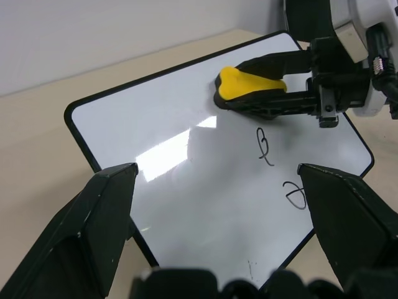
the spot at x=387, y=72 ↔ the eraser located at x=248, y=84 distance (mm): 110
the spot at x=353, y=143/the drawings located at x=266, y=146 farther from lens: spot at x=353, y=143
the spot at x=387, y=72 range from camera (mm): 131
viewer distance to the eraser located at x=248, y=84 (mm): 224
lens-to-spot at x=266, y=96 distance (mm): 205
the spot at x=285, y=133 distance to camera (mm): 250
